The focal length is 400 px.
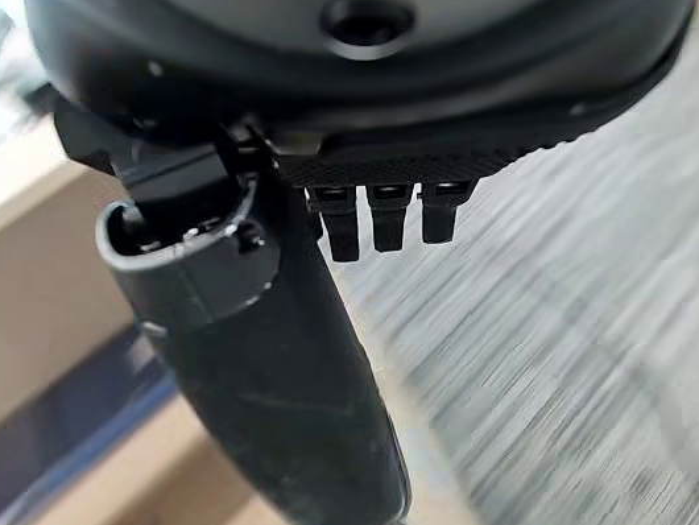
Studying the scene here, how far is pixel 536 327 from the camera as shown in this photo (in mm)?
701

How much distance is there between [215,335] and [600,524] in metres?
0.64

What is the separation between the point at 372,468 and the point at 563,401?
2.078ft

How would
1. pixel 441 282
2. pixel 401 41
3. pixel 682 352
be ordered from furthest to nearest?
pixel 441 282, pixel 682 352, pixel 401 41

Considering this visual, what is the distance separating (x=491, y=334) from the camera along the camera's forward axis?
2.336 ft

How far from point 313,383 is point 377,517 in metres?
0.05

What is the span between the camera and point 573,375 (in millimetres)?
629

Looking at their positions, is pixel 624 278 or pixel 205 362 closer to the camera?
pixel 205 362

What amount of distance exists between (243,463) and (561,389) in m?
0.67

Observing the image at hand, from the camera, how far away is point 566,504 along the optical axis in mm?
513

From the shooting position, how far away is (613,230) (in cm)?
79.7

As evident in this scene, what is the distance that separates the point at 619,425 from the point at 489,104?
0.67 meters

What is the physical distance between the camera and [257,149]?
6.4 cm

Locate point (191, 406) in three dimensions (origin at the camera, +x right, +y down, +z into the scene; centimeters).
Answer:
(-2.7, 2.5, 6.7)

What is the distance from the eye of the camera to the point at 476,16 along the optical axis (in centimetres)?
5.0

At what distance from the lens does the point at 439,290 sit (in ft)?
2.64

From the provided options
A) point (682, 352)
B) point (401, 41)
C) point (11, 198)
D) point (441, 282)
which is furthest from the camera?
point (441, 282)

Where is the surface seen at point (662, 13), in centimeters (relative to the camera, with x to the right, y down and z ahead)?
(3.8, -3.0, 5.1)

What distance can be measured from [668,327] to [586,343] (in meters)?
0.12

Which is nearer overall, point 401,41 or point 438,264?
point 401,41

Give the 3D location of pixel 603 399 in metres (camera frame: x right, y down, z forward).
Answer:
(0.382, 0.206, 0.592)

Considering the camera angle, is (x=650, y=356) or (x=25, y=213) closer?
(x=25, y=213)

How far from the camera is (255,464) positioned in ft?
0.23
